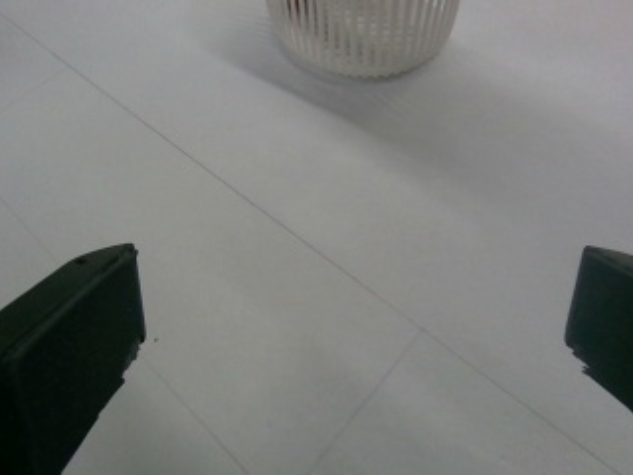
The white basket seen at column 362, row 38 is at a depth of 244 mm.
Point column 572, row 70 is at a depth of 264 mm.
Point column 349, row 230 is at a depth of 220 mm.
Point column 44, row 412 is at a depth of 61 mm.
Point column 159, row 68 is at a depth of 300 mm.
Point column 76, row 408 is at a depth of 68 mm.
